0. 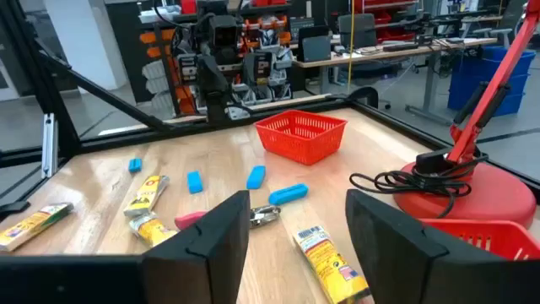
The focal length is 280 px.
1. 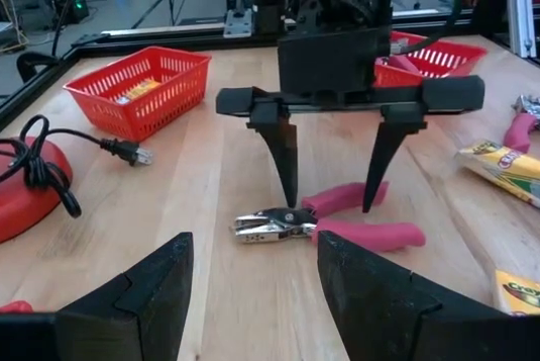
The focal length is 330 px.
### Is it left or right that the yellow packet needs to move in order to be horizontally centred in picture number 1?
Left

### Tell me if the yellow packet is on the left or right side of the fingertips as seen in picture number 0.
Left

